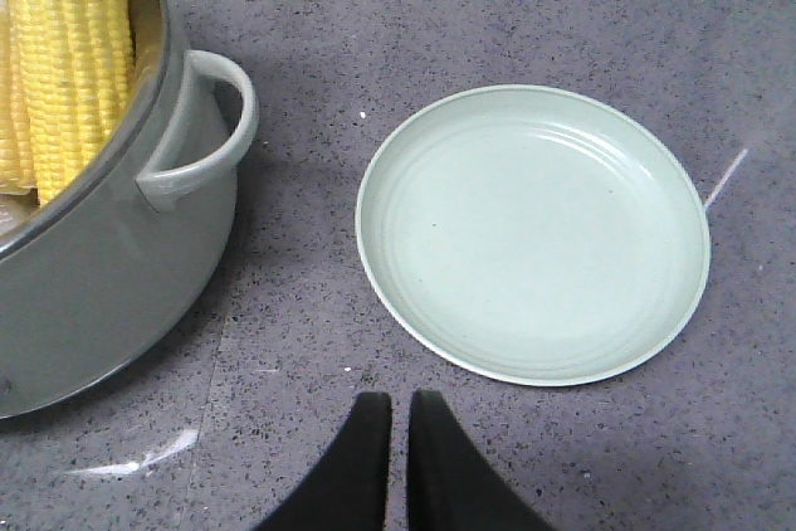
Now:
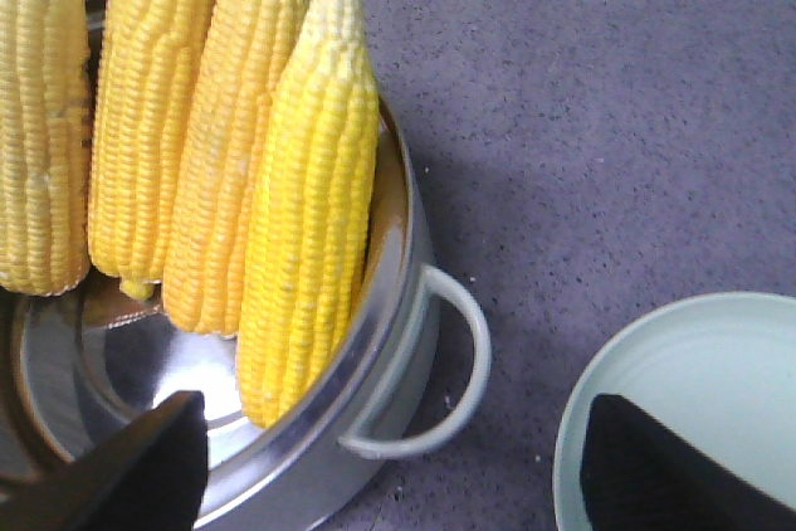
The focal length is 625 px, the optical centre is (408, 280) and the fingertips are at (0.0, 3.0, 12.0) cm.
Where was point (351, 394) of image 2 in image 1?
[136, 123]
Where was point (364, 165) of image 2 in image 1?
out of view
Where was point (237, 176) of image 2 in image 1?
out of view
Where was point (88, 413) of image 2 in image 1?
out of view
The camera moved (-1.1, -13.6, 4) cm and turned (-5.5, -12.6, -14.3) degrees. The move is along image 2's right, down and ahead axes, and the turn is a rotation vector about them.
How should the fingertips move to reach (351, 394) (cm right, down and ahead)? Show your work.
Same point in image 1: (136, 123)
Lens distortion: small
Without the rotation = (136, 123) rotated by (5.5, 12.6, 14.3) degrees = (332, 25)
Parallax in y = 25 - 394 = -369 px
Pixels from centre = 25 - 280 = -255 px
Depth = (focal length * move down - pixels from centre * move ahead) / parallax = (625 * (-13.6) - (-255) * 4) / (-369) = (-8500 - (-1020)) / (-369) = -7480 / (-369) = 20.3 cm
Right of the camera = (x - centre x) * depth / focal length = (351 - 408) * 20.3 / 625 = -1.9 cm
Down from the camera = (y - centre y) * depth / focal length = (394 - 280) * 20.3 / 625 = 3.7 cm
Offset = (right, down, depth) - fingertips = (-1.9, 3.7, 20.3) - (0.0, 3.0, 12.0) = (-1.9, 0.7, 8.3) cm
Between the fingers? no
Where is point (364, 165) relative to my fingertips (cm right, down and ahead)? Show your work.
Same point in image 1: out of view, so can't triangulate
Depth by eye ≈ 22.9 cm
Right of the camera = (x - centre x) * depth / focal length = (364 - 408) * 22.9 / 625 = -1.6 cm
Down from the camera = (y - centre y) * depth / focal length = (165 - 280) * 22.9 / 625 = -4.2 cm
Offset = (right, down, depth) - fingertips = (-1.6, -4.2, 22.9) - (0.0, 3.0, 12.0) = (-1.6, -7.2, 10.9) cm
Between the fingers? no
